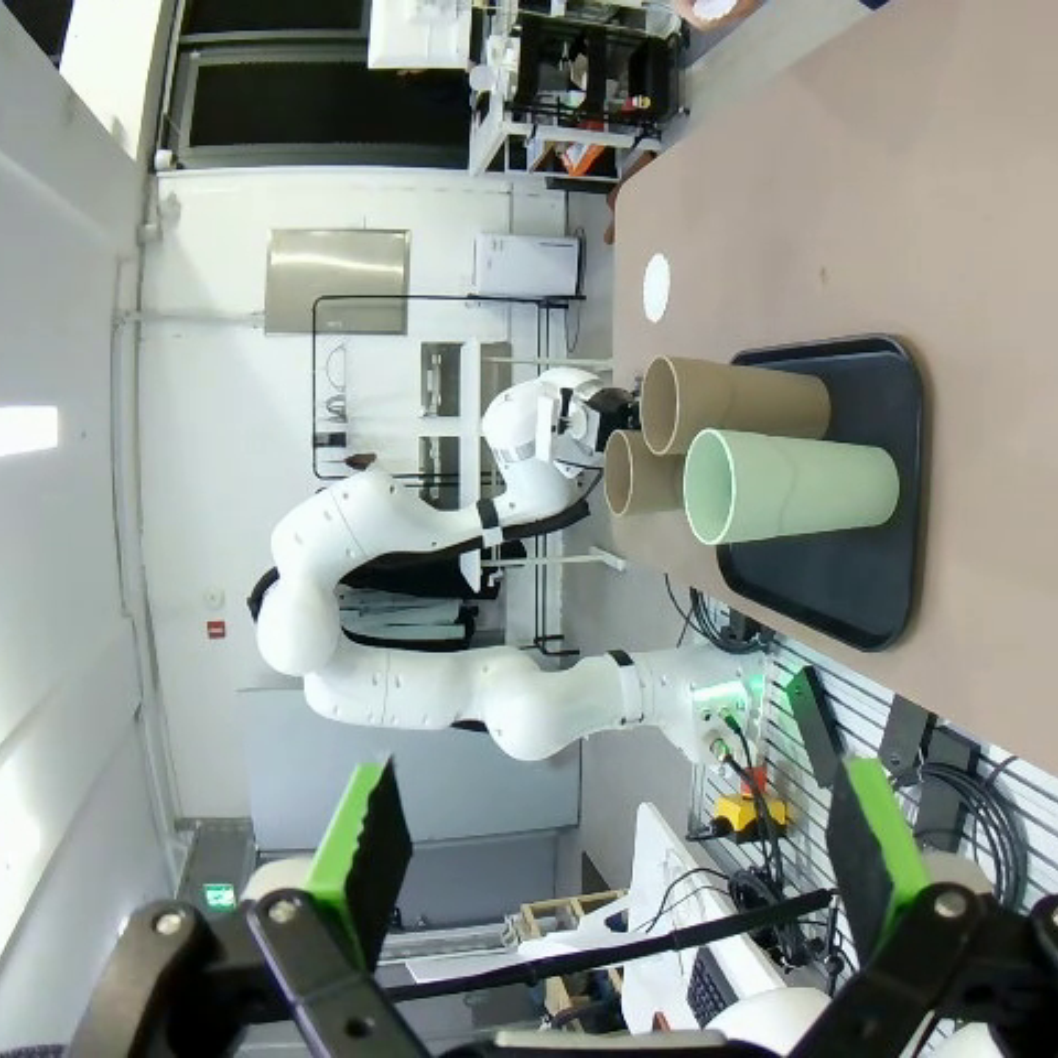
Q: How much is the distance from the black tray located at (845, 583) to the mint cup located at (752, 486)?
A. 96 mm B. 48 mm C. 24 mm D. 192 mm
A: D
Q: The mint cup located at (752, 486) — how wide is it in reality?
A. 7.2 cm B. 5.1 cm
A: A
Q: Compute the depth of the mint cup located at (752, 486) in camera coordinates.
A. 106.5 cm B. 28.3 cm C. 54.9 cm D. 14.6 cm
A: C
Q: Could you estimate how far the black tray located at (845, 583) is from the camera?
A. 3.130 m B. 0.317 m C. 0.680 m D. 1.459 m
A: C
